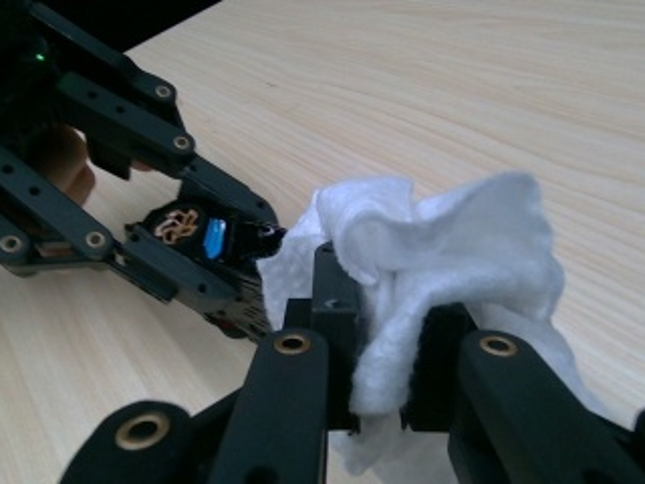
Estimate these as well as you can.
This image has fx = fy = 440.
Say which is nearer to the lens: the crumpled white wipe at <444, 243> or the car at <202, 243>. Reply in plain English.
The crumpled white wipe is closer.
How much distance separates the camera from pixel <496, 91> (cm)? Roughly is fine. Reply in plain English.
Approximately 28 centimeters.
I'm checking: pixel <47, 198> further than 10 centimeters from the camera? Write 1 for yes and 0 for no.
1
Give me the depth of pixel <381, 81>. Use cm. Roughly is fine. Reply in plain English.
Close to 31 centimeters.
